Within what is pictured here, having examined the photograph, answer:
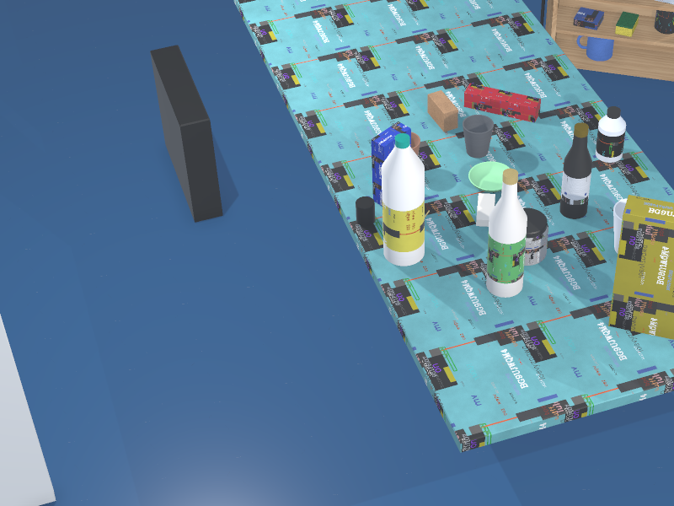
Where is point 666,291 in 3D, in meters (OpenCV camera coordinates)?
(0.637, 0.074, 2.623)

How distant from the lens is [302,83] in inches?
133.50

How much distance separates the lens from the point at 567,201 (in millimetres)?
2952

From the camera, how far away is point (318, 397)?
12.110ft

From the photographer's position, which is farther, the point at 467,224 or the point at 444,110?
the point at 444,110

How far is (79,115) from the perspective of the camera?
184.04 inches

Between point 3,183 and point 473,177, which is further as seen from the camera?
point 3,183

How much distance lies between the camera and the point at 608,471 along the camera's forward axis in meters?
3.465

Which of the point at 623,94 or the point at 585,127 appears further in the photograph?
the point at 623,94

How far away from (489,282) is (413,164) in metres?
0.298

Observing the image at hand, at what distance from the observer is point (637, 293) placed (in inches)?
104.39

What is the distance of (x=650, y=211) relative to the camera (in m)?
2.531

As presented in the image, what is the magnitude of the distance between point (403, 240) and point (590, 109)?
2.317ft

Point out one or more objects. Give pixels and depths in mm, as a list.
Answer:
- bowl [488,176]: 3090 mm
- cup [478,135]: 3088 mm

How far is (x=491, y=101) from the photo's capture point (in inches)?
127.77

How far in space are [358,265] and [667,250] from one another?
161.1cm

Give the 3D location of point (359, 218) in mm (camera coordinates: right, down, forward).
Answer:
(49, -75, 2981)

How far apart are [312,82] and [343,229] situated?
34.29 inches
